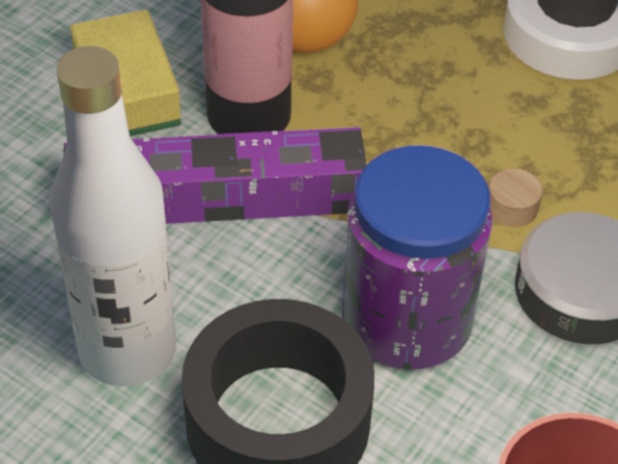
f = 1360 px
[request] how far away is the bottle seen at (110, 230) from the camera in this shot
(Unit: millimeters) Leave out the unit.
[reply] 705
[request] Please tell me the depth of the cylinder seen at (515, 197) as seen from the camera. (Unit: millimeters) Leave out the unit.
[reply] 887
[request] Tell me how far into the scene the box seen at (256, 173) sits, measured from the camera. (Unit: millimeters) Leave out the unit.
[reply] 869
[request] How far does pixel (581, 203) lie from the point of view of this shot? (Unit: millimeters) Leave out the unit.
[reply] 913
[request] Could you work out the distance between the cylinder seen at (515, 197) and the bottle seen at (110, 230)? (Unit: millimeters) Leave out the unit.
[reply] 300
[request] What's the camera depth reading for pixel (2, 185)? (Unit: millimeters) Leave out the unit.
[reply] 914
